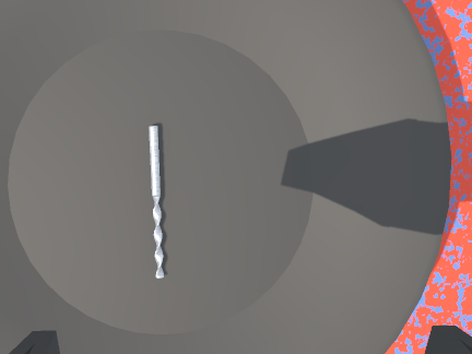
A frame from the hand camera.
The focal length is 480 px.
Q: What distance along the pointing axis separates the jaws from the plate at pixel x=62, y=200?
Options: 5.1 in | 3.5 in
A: 3.5 in
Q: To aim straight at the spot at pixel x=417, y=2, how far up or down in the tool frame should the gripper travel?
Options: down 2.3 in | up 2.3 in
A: up 2.3 in
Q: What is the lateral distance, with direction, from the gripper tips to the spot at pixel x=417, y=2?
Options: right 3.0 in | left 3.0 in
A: right 3.0 in
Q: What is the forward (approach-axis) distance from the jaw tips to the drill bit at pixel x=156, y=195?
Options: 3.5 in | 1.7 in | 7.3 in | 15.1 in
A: 3.5 in
